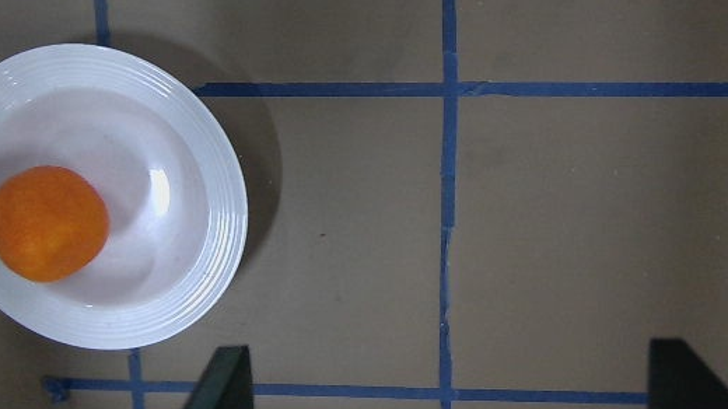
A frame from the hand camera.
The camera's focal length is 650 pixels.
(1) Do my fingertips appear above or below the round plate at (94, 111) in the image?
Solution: Below.
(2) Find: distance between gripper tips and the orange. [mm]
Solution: 366 millimeters.
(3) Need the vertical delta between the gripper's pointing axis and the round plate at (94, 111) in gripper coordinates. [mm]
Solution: Up 38 millimeters.
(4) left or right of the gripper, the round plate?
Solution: Left.
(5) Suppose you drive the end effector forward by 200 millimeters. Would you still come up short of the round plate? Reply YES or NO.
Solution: YES.
